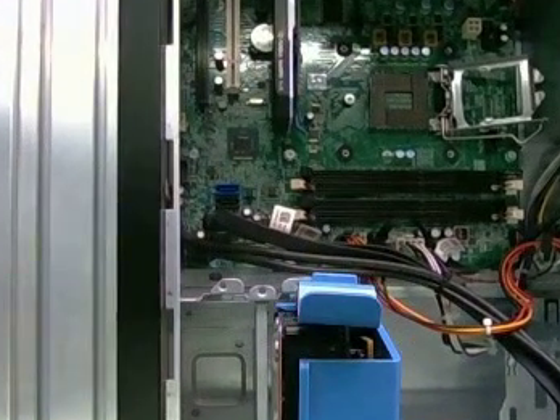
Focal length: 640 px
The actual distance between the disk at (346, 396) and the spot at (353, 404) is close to 0.002 metres.
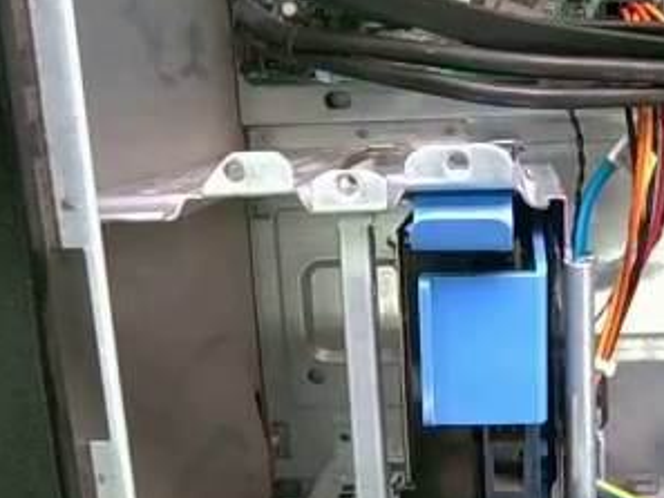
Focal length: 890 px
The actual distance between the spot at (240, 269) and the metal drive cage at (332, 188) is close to 0.157 metres.
